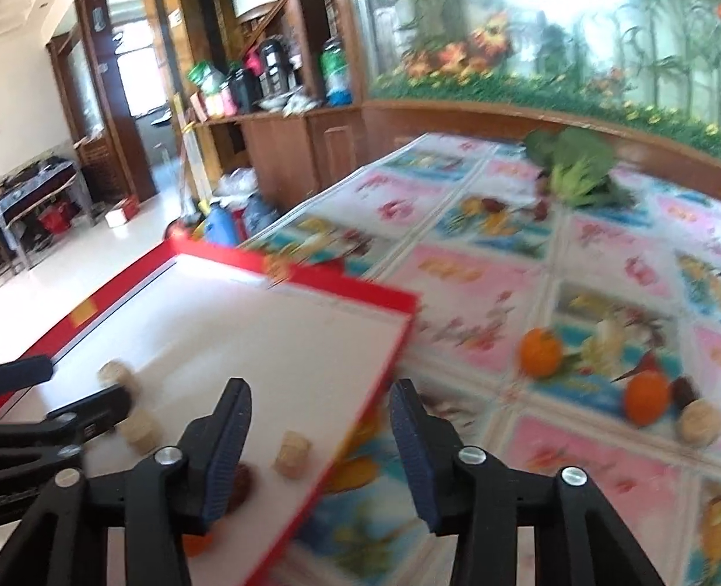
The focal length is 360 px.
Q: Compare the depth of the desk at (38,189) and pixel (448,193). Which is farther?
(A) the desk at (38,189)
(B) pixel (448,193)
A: (A) the desk at (38,189)
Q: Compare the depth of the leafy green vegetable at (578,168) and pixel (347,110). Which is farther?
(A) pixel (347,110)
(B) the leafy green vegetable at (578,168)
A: (A) pixel (347,110)
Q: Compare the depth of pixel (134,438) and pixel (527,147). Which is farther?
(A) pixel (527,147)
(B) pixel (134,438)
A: (A) pixel (527,147)
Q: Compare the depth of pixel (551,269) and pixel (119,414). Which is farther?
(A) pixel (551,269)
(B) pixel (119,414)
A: (A) pixel (551,269)
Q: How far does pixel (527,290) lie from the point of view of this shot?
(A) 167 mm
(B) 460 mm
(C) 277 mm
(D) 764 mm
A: (C) 277 mm
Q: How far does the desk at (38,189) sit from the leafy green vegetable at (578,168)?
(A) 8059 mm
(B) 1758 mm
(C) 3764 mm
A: (C) 3764 mm
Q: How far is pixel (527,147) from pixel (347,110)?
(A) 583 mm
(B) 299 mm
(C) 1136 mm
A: (C) 1136 mm
